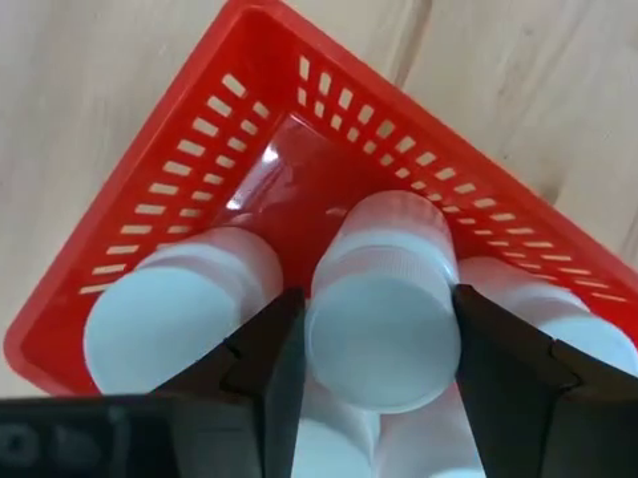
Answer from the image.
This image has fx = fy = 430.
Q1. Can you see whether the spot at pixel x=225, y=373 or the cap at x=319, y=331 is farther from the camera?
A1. The cap at x=319, y=331.

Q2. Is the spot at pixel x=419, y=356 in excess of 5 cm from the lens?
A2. Yes.

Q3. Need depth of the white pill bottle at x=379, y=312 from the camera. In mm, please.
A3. 90 mm.

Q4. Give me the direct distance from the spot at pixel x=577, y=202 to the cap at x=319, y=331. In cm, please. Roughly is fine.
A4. 12 cm.

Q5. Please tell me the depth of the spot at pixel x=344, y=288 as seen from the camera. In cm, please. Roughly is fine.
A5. 9 cm.

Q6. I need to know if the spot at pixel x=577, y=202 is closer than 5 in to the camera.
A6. No.

